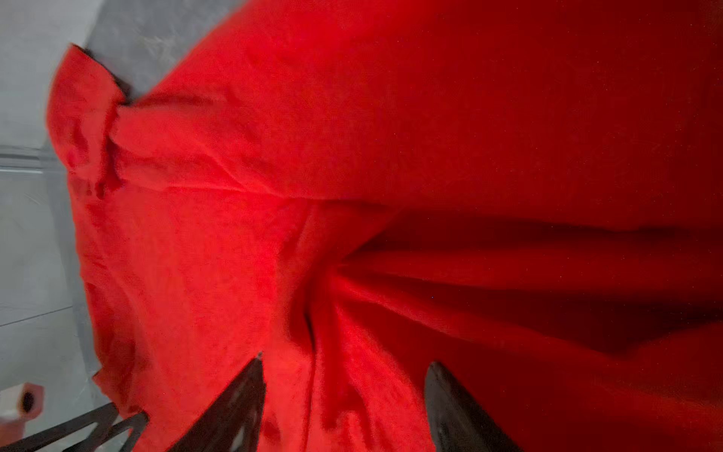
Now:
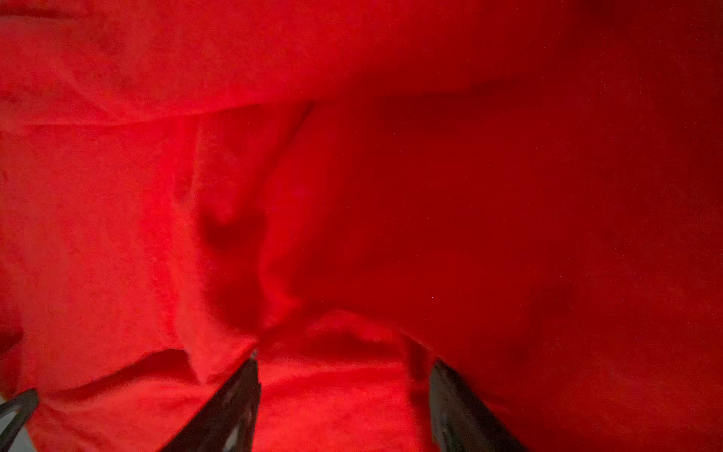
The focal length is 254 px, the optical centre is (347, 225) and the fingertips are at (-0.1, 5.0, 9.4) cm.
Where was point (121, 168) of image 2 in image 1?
[243, 224]
